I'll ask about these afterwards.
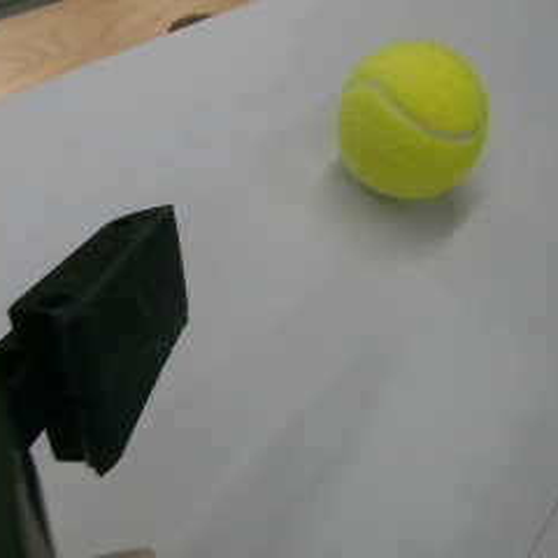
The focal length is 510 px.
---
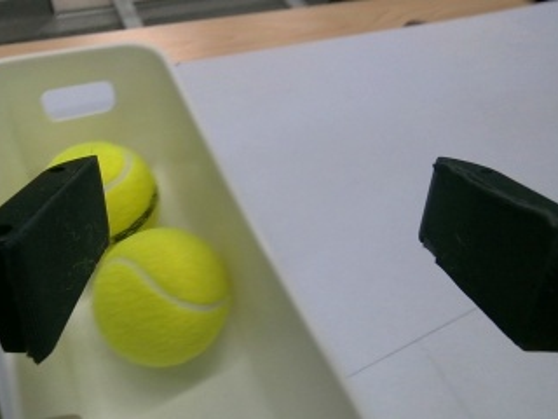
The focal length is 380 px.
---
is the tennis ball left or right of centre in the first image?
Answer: right
